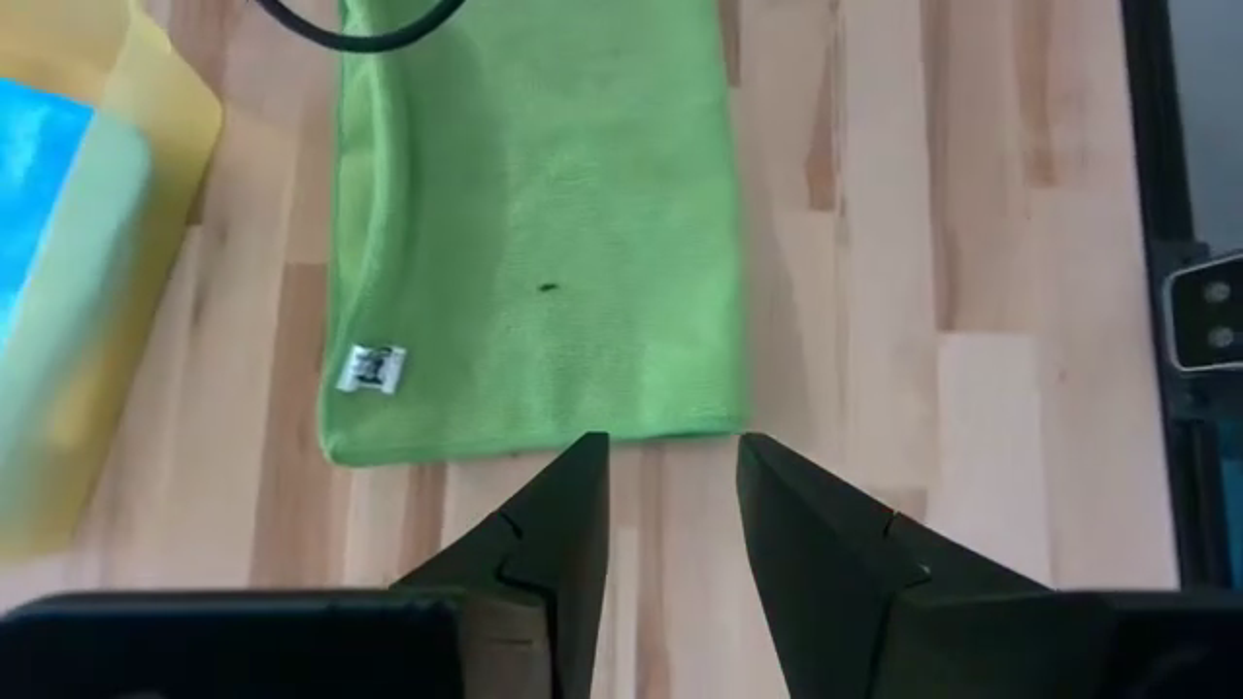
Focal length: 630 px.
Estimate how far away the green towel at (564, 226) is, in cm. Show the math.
Actual size ~ 19.6 cm
Endpoints: (333, 235), (739, 220)
Size in the image = sqrt((739 - 333)**2 + (235 - 220)**2) = 406 px
Depth = focal length * actual size / size in the image = 630 * 19.6 / 406 = 30.4 cm
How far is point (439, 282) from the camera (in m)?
0.300
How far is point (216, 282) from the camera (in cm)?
30.6
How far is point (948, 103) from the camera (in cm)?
29.9
